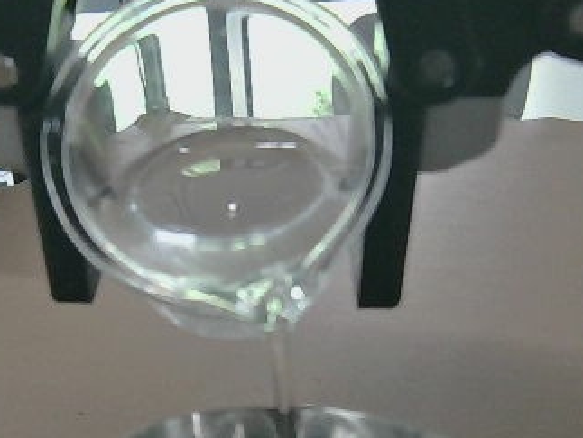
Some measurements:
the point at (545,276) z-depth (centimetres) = 68.4
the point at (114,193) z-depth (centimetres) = 14.6
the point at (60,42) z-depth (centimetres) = 12.8
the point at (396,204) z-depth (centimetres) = 14.9
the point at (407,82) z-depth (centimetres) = 12.9
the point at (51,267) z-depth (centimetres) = 16.1
